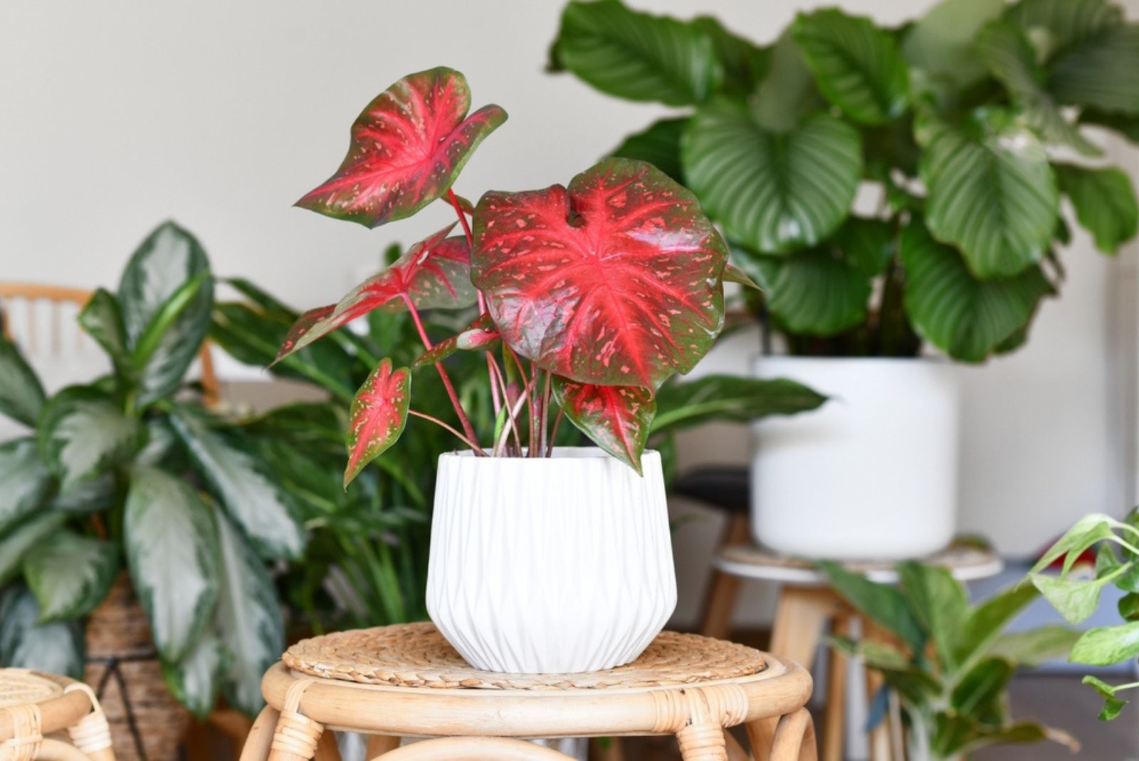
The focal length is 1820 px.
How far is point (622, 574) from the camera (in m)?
1.10
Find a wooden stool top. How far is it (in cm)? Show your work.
Location: (871, 568)
Endpoints: (715, 564), (1004, 564)
Size in pixels = 1004 − 715 = 289 px
Actual size ≈ 33.5 cm
Distance = focal length × actual size ÷ size in pixels = 1820 × 33.5 ÷ 289 = 211.0 cm
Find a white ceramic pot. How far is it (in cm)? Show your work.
Location: (550, 561)
Endpoints: (432, 558), (671, 563)
Size in pixels = √((671 − 432)² + (563 − 558)²) = 239 px
Actual size ≈ 14.4 cm
Distance = focal length × actual size ÷ size in pixels = 1820 × 14.4 ÷ 239 = 109.7 cm
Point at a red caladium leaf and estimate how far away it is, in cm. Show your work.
Location: (604, 275)
Endpoints: (476, 243), (722, 304)
Size in pixels = √((722 − 476)² + (304 − 243)²) = 253 px
Actual size ≈ 14.5 cm
Distance = focal length × actual size ÷ size in pixels = 1820 × 14.5 ÷ 253 = 104.3 cm
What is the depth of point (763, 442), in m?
2.18
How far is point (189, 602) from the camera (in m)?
1.72
